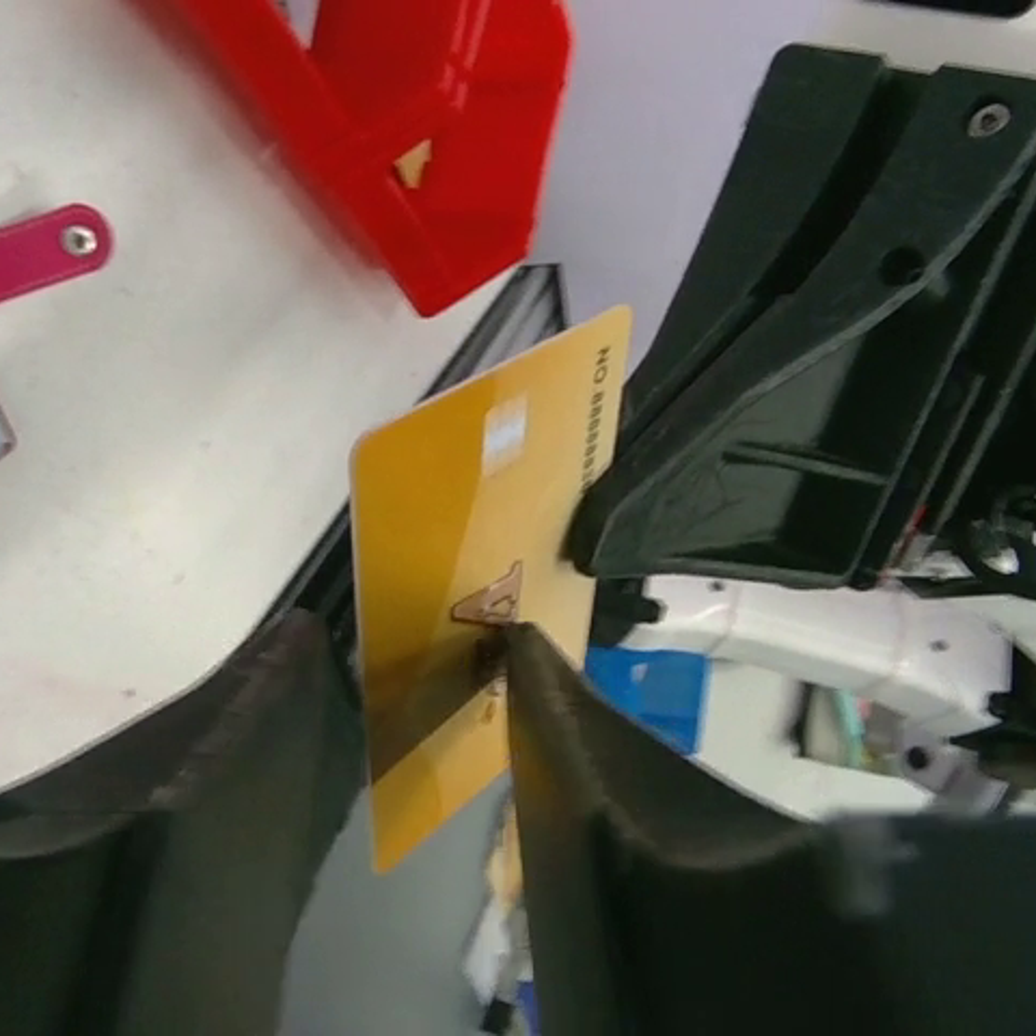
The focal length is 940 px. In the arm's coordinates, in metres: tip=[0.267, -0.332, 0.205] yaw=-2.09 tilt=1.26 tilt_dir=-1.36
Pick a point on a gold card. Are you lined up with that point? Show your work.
Gold card: pixel (475, 469)
Spot straight below the gripper: (409, 635)
Offset right in the image ≈ -0.015 m (as if seen from straight overhead; perspective puts the point's pixel right of the landing spot)
Offset up in the image ≈ 0.030 m
Image right, in the arm's axes = (cos(yaw), sin(yaw)) = (cos(-2.09), sin(-2.09)) = (-0.496, -0.868)
Image up, in the arm's axes = (-sin(yaw), cos(yaw)) = (0.868, -0.496)
Move = offset right × image right + offset up × image up = -0.015 × (-0.496, -0.868) + 0.030 × (0.868, -0.496) = (0.033, -0.002) m
New position = tip + move = (0.267, -0.332) + (0.033, -0.002) = (0.300, -0.334) m
Length of the move = √(0.033² + (-0.002)²) = 0.033 m
Lined up (within 0.02 m)? 0.033 ≥ 0.02, so no
